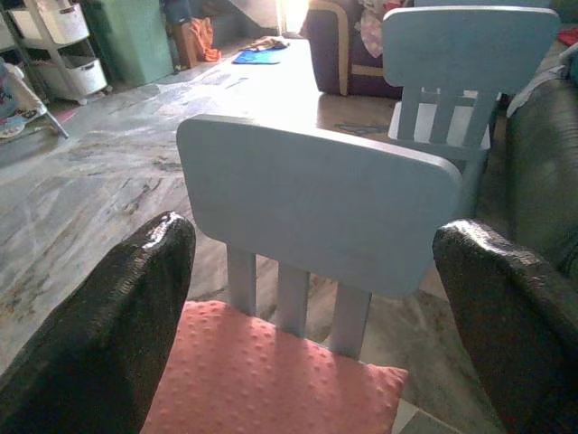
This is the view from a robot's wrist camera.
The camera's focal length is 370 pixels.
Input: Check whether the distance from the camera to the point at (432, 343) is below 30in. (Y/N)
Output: N
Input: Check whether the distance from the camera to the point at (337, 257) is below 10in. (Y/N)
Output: N
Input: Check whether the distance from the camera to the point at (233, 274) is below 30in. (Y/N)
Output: Y
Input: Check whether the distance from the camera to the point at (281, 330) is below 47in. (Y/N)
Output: Y
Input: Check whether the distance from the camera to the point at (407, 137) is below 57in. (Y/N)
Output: Y
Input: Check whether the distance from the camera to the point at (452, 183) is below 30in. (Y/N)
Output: Y
